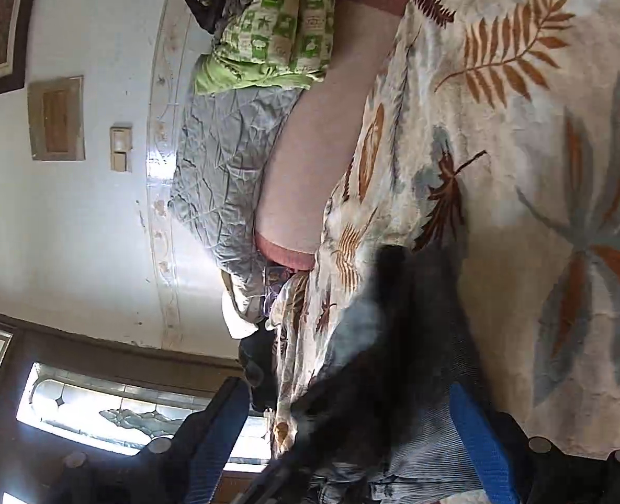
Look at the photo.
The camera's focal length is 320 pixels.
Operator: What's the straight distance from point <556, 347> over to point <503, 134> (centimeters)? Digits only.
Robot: 15.8
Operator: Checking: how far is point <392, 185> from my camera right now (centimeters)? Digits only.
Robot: 39.7
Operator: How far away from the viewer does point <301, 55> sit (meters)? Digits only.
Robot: 0.501
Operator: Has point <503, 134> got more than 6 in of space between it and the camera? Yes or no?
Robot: Yes
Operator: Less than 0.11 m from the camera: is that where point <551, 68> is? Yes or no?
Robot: No
